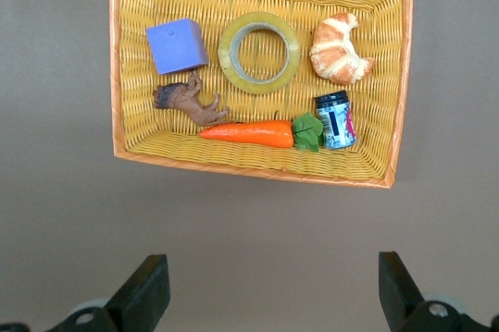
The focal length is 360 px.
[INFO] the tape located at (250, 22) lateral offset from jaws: 0.05 metres left
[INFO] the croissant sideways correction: 0.06 metres right
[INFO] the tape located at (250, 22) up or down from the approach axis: up
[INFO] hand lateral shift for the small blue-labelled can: 0.06 metres right
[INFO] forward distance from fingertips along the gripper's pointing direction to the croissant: 0.33 metres
